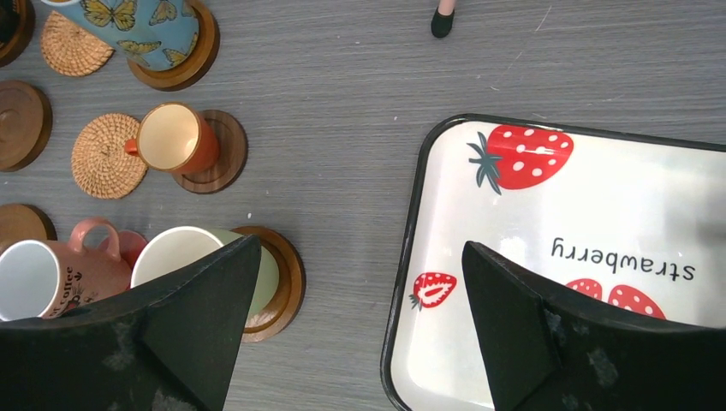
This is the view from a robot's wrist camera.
(1) With the camera held level facing south, which way from centre lies the pale mug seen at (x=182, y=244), east or west?
A. east
B. west
Solution: A
(2) After spinning the image half a turn, is the pale mug on the right-hand side?
A. no
B. yes
Solution: B
(3) If a pan meant to centre the strawberry tray seen at (x=593, y=203) went the wrong way, which edge of the view would the strawberry tray seen at (x=593, y=203) drift toward, left or right?
A. right
B. left
Solution: A
